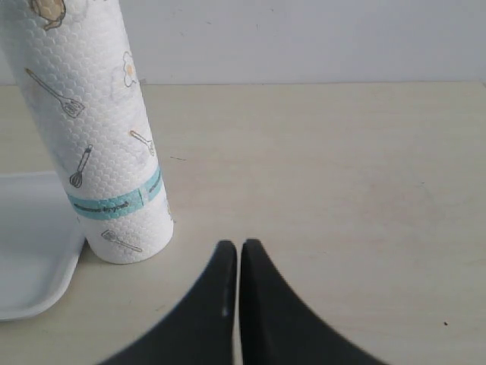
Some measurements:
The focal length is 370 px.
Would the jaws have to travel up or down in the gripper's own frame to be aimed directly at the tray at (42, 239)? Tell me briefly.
It's down in the gripper's frame.

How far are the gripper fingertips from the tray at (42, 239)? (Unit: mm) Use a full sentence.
Measured at the fingertips, my distance to the tray is 322 millimeters.

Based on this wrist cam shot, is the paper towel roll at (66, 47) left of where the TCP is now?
yes

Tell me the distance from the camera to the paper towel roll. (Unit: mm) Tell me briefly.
The depth of the paper towel roll is 230 millimeters.

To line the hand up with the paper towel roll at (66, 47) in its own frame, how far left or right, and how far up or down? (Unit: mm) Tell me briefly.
The gripper should go 105 millimeters left and 59 millimeters up.

